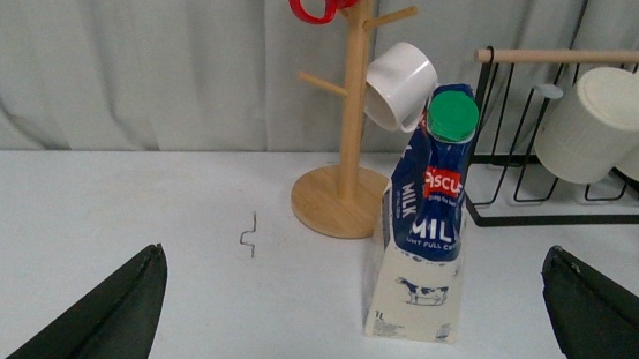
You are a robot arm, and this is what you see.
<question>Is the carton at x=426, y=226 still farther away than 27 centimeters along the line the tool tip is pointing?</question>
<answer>no</answer>
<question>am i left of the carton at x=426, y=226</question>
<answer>yes</answer>
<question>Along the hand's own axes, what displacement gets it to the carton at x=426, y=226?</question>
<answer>6.8 centimeters to the right / 11.7 centimeters down / 15.1 centimeters forward</answer>
